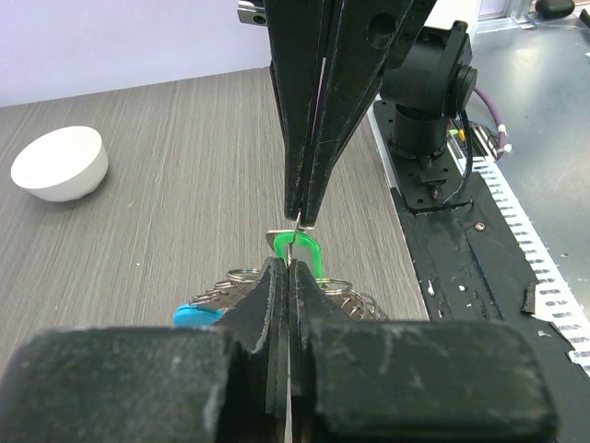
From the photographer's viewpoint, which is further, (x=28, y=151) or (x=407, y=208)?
(x=28, y=151)

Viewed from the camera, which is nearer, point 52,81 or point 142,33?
point 142,33

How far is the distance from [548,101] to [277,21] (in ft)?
1.663

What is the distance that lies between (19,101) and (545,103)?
87.1cm

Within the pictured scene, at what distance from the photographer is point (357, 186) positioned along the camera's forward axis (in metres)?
0.426

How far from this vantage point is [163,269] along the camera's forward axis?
0.387 metres

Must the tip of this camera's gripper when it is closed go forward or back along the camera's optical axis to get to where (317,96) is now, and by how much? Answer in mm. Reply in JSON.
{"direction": "back", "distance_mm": 28}

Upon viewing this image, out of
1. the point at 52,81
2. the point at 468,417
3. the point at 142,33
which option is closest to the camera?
the point at 468,417

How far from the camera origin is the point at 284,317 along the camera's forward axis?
0.089 m

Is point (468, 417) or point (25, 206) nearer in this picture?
point (468, 417)

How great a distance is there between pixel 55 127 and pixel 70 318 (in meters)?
0.366

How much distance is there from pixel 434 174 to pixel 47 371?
0.423 m

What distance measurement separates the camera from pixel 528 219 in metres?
0.369

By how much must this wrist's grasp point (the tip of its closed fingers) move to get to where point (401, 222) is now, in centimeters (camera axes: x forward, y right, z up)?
(23.9, 11.7, 1.9)

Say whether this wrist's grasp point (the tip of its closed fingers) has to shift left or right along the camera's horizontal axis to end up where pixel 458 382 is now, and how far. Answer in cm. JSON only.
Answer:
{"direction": "right", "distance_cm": 1.8}

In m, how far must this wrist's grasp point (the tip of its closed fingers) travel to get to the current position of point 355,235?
0.244

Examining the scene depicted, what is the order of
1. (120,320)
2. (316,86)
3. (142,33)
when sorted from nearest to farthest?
(316,86) < (120,320) < (142,33)

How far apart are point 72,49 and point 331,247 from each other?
0.567 m

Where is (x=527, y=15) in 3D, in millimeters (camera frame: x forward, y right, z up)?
(605, 392, 352)

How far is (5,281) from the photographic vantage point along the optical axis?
402mm

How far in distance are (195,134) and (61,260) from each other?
240 mm

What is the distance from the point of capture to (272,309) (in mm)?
91

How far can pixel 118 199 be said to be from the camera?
0.460 m

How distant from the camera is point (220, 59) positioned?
2.038 feet

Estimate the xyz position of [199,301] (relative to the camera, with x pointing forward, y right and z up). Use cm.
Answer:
(19.4, -5.2, -4.2)

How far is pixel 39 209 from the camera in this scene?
1.528 feet

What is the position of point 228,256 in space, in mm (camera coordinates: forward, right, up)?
(388, -72, -35)
